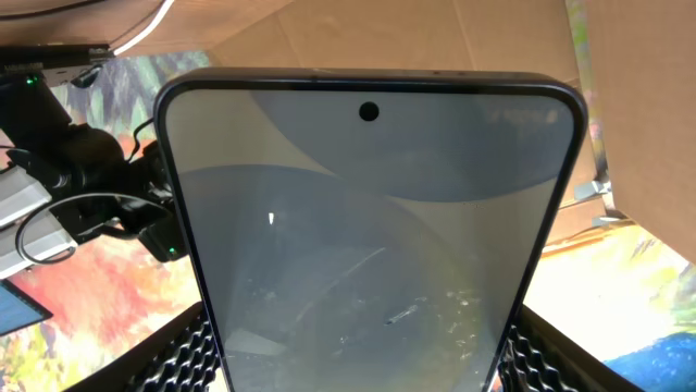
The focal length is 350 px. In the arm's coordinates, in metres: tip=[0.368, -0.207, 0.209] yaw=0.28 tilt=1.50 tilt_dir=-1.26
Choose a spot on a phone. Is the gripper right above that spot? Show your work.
Phone: pixel (368, 181)
Going straight down, the gripper lands at: (345, 321)
Error right in the picture ≈ 0.023 m
Error up in the picture ≈ 0.011 m
Picture right, in the arm's axes = (cos(yaw), sin(yaw)) = (cos(0.28), sin(0.28)) = (0.961, 0.276)
Picture up, in the arm's axes = (-sin(yaw), cos(yaw)) = (-0.276, 0.961)
Move = error right · picture right + error up · picture up = 0.023 · (0.961, 0.276) + 0.011 · (-0.276, 0.961) = (0.019, 0.017) m
Goal = tip + move = (0.368, -0.207) + (0.019, 0.017) = (0.387, -0.190) m
Length of the move = √(0.019² + 0.017²) = 0.025 m
Lined up (within 0.02 m)? 0.025 ≥ 0.02, so no
